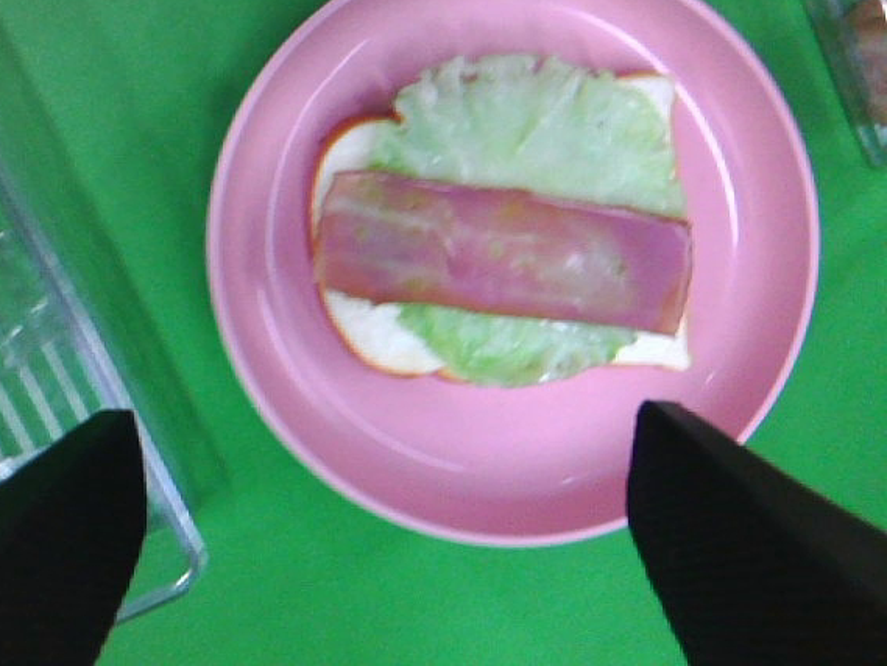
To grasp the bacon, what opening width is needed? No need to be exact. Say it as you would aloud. forty-two millimetres
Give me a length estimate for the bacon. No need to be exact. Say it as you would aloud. one hundred twenty-eight millimetres
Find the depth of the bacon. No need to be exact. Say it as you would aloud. two hundred fifty-five millimetres
